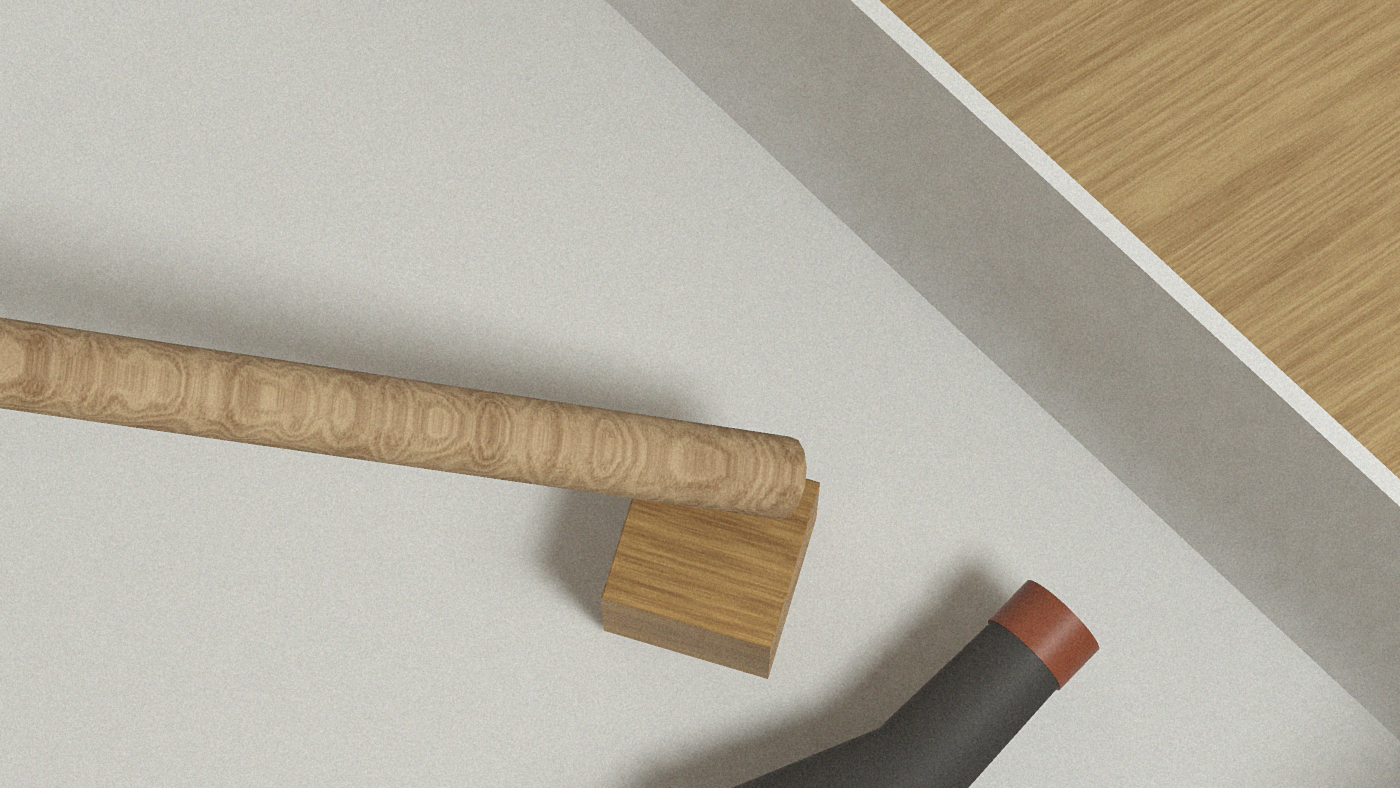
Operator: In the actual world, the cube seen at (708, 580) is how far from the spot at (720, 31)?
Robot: 0.17 m
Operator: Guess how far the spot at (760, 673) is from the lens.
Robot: 1.59 m
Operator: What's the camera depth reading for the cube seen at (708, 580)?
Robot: 1.55 m
